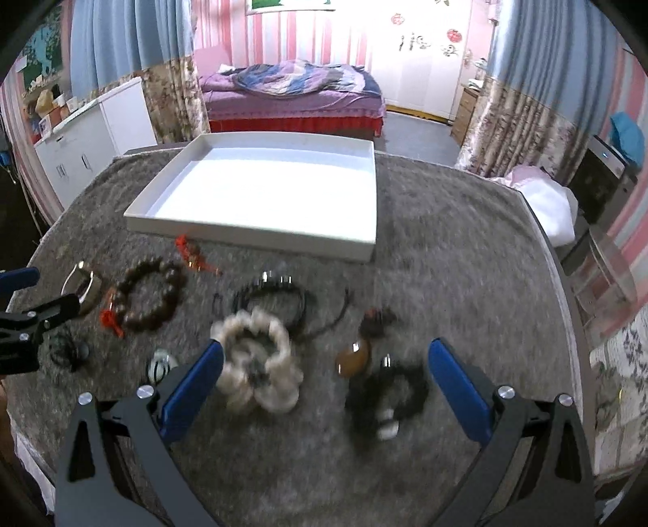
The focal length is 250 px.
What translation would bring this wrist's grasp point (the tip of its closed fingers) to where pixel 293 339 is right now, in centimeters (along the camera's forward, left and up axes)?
(8.5, 2.9, -2.8)

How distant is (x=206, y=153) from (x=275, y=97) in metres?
1.82

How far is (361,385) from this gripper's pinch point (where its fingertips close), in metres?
0.09

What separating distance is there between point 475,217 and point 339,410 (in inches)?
13.26

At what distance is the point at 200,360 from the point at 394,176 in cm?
38.7

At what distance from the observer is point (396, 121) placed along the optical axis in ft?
8.69

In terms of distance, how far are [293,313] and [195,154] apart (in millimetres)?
378

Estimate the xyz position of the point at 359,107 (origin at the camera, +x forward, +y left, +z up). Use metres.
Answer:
(1.778, -0.287, 1.339)

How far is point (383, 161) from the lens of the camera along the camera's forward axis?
410 millimetres

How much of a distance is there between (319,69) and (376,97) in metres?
1.11

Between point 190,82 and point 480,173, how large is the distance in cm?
195.8

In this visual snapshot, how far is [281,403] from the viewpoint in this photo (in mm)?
174

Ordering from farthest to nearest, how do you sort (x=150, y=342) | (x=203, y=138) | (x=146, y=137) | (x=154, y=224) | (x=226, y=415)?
(x=146, y=137), (x=203, y=138), (x=154, y=224), (x=150, y=342), (x=226, y=415)

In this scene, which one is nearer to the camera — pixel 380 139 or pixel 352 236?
pixel 352 236

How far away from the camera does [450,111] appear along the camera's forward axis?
107.97 inches

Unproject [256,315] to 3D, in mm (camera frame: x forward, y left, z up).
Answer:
(195, 55, -39)

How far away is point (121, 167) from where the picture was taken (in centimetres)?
40.2

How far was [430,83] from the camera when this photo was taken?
2500 mm

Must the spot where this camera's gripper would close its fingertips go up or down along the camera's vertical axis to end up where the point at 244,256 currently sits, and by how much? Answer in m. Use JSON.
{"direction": "up", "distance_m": 0.048}

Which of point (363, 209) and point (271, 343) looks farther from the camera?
point (363, 209)

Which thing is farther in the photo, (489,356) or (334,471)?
(489,356)

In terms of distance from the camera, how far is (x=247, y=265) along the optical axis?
0.854 ft

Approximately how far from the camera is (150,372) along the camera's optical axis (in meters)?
0.17

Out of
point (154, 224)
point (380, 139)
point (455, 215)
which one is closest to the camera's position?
point (154, 224)

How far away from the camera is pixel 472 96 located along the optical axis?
1886mm

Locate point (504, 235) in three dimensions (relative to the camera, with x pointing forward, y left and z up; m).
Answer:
(0.319, -0.283, 0.050)

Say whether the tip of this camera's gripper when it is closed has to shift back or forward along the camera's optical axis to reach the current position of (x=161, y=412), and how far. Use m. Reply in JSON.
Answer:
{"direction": "back", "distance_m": 0.074}
